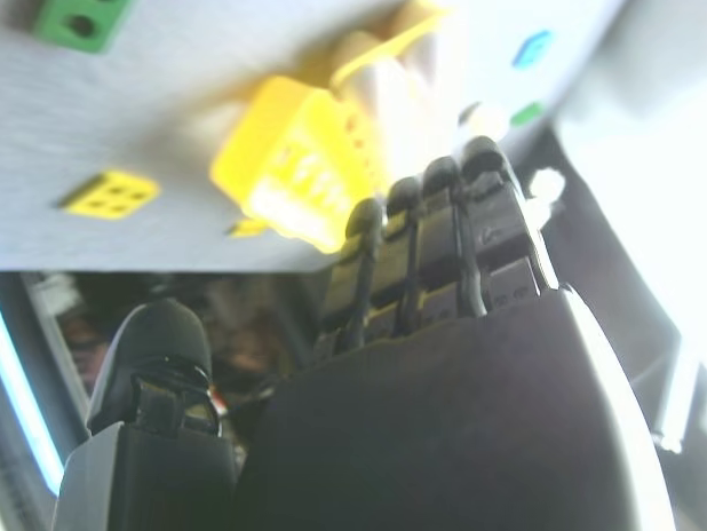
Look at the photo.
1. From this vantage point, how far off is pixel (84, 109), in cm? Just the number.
19.7
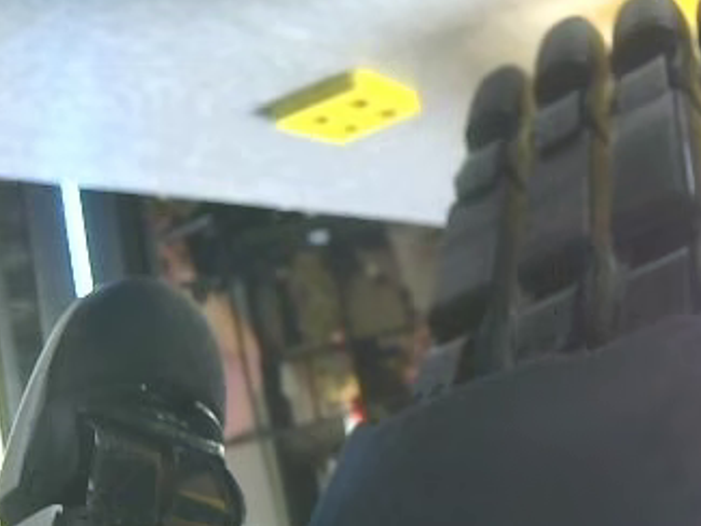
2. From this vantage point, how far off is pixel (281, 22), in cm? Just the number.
21.4
